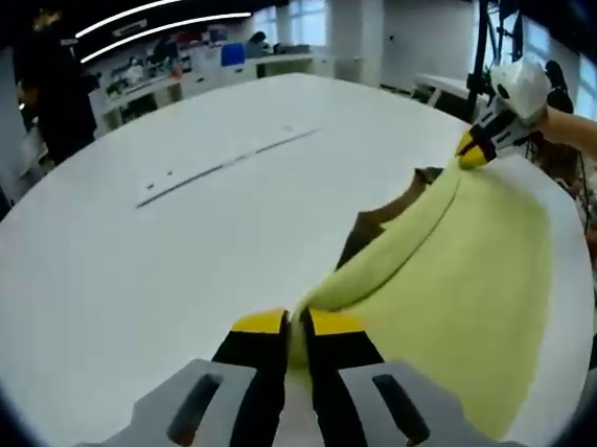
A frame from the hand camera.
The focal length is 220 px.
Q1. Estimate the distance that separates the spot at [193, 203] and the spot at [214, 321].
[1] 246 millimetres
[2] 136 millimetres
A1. 2

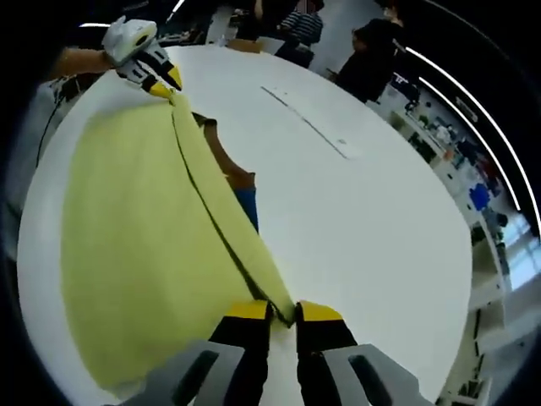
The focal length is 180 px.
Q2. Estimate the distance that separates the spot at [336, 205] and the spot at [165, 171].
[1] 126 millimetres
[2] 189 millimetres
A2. 2

